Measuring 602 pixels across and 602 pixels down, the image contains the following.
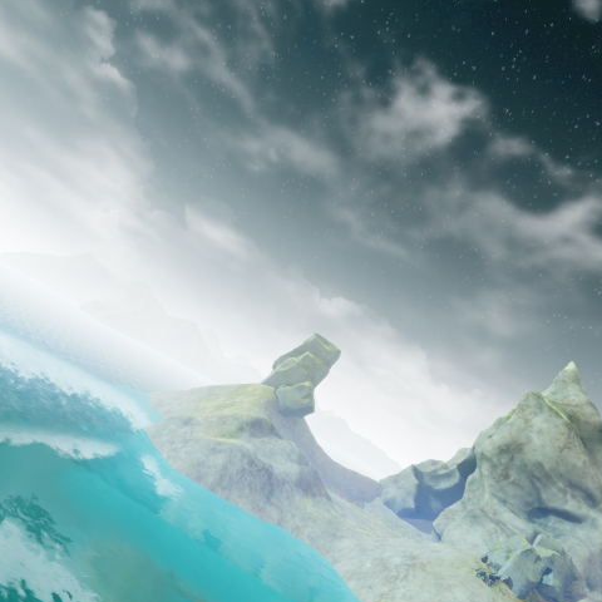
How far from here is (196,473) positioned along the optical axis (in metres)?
38.6

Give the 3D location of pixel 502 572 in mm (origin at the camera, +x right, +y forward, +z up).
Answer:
(17364, 34030, -23886)

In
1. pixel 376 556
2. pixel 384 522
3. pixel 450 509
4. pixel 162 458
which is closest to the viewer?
pixel 376 556

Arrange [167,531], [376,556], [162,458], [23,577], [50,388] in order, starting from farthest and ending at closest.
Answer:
[50,388] → [162,458] → [376,556] → [167,531] → [23,577]

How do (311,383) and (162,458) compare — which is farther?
(311,383)

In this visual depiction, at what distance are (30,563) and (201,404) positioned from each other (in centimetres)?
4053

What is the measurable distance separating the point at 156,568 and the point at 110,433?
26.2 meters

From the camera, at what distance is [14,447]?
37640mm

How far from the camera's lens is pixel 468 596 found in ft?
101

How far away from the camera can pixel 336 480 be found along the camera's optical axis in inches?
2557

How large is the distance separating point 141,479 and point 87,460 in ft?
27.3

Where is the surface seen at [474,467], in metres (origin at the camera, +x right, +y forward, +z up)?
(25.35, 59.03, -25.08)

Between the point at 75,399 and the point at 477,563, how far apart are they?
196ft

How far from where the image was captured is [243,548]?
32214 mm

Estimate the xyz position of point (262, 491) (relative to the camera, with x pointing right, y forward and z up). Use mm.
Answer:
(-4174, 40698, -20594)

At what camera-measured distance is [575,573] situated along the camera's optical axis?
120ft

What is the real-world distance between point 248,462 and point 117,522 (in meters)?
14.9

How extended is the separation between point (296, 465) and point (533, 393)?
1216 inches

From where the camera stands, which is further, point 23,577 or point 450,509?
point 450,509

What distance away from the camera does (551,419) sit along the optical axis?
48.8m

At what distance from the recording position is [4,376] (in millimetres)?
59447

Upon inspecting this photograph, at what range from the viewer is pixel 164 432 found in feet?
147

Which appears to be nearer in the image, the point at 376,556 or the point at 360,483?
the point at 376,556
